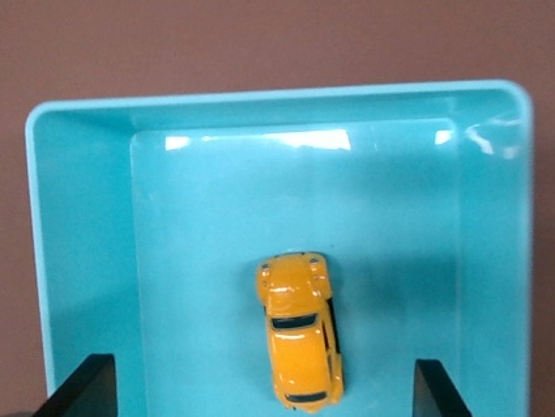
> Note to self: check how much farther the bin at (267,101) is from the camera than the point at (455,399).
by 12.5 centimeters
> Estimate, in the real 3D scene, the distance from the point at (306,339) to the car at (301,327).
0.8 centimeters or so.
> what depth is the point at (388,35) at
Its depth is about 32.5 centimeters.
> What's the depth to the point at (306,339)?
31.4 centimeters from the camera.
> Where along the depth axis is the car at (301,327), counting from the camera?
The camera is 31.5 centimeters from the car at (301,327).
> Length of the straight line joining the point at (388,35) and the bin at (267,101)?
About 12.4 centimeters, straight-line.
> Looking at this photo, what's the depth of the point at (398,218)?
It's roughly 33.4 centimeters from the lens.
